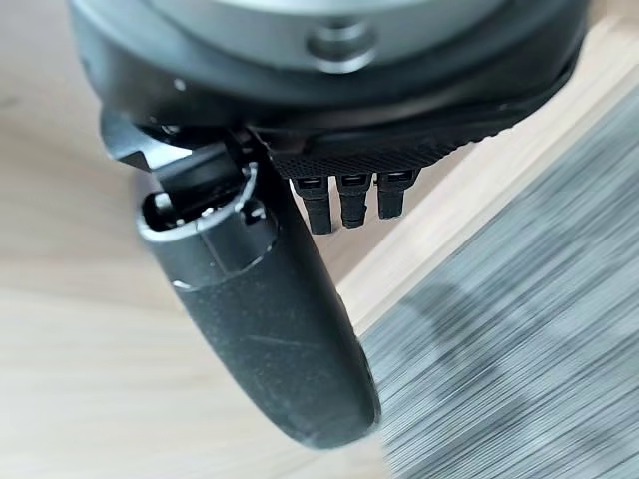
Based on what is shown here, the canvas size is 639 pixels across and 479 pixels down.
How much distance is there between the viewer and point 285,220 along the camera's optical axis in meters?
0.062

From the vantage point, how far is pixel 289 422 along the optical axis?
8.1 centimetres

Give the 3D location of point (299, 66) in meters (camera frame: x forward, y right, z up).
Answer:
(0.045, -0.003, 0.027)

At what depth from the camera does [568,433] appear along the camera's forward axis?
47.3 cm

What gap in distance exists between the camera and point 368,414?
8.7 centimetres

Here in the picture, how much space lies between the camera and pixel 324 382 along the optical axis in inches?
3.00

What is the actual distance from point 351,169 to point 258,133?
0.093 feet

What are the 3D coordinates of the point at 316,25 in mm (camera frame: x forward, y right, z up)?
(41, 0, 30)

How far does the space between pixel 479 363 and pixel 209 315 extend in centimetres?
64.0

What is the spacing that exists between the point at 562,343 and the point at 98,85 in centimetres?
66.7

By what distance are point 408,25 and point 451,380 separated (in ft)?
2.206

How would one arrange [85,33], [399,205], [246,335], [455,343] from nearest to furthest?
[85,33] < [246,335] < [399,205] < [455,343]

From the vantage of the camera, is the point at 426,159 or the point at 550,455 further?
the point at 550,455

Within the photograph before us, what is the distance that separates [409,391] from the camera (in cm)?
63.5

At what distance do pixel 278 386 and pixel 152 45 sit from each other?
7.1 cm

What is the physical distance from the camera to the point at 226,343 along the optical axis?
2.67 inches

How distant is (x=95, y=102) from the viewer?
47.4 cm

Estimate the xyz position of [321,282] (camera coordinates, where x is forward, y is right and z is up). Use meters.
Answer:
(0.071, 0.001, -0.008)

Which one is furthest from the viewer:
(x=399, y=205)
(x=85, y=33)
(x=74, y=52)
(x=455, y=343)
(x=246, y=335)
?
(x=455, y=343)

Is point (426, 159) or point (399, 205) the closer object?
point (426, 159)

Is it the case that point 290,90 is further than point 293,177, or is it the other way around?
point 293,177

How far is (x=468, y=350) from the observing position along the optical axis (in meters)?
0.592

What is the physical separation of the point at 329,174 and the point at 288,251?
0.028m
